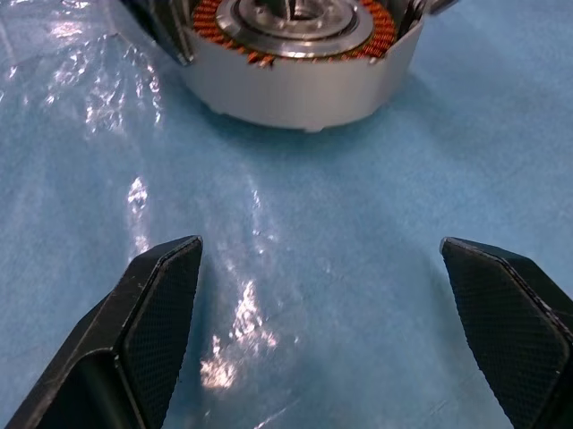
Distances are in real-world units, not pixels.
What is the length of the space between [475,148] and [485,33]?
8.5cm

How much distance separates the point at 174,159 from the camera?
137mm

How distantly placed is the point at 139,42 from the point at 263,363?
155mm

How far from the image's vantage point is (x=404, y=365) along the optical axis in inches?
4.22

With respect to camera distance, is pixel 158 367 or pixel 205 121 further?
pixel 205 121

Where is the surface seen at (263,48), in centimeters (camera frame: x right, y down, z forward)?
(-0.6, -5.5, 11.6)

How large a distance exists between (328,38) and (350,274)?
0.265 feet

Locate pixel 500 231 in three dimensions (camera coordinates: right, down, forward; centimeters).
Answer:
(8.1, 0.6, 13.1)

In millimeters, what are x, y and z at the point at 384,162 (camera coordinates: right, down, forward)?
(41, -22, 143)

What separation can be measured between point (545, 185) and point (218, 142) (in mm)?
134

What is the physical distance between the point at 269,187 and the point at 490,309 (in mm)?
81

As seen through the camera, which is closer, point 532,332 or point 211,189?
point 532,332

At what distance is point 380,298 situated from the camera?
0.381 ft

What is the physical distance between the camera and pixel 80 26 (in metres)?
0.17

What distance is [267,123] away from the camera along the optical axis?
124 mm

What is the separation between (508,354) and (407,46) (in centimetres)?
10.3

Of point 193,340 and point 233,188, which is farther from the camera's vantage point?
point 233,188

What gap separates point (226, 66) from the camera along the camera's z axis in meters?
0.11

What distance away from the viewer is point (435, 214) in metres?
0.13

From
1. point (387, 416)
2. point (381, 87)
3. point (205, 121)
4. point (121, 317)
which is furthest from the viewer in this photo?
point (205, 121)

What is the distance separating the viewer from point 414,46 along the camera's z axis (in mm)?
129

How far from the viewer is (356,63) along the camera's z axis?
113 mm

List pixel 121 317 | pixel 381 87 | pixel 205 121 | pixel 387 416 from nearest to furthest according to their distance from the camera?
1. pixel 121 317
2. pixel 387 416
3. pixel 381 87
4. pixel 205 121
